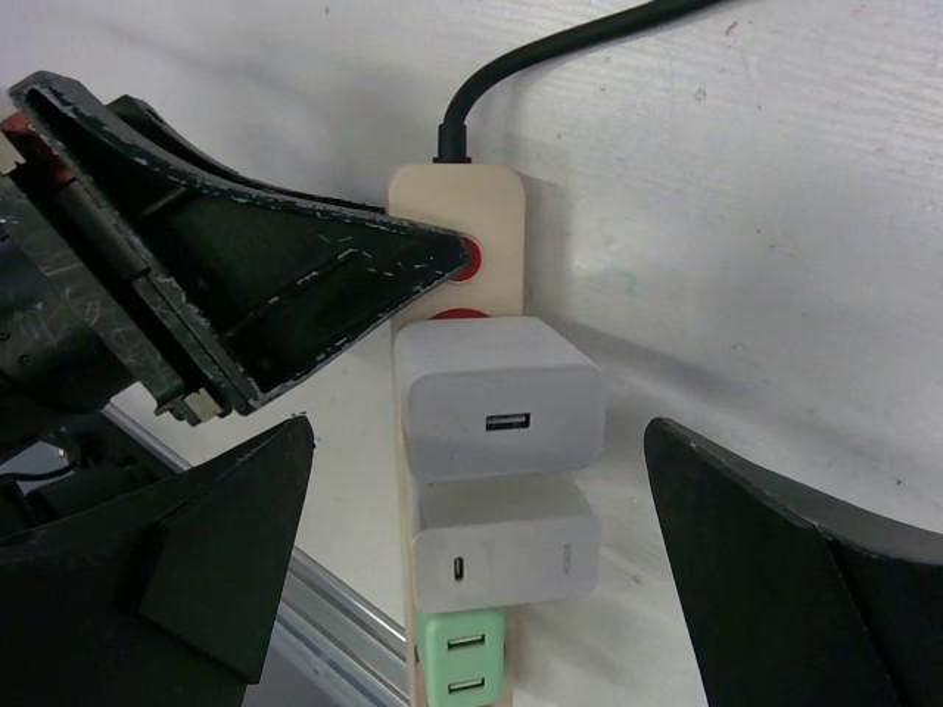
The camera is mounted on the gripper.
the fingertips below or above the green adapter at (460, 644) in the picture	above
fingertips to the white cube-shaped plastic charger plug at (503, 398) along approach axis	0.3 inches
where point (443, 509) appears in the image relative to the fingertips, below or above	below
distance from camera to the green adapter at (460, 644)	7.5 inches
